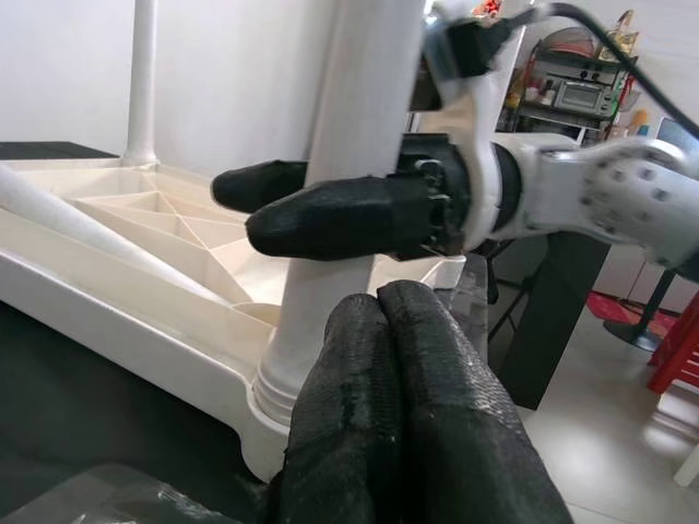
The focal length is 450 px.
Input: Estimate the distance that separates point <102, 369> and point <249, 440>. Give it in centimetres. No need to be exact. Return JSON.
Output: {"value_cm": 11}
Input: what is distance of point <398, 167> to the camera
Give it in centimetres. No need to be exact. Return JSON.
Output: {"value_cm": 20}
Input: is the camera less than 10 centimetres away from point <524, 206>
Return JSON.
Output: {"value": false}
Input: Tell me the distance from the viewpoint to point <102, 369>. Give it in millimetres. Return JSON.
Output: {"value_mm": 270}
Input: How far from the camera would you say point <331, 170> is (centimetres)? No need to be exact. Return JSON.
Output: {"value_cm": 19}
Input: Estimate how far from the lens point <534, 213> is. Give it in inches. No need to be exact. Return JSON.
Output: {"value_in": 10}
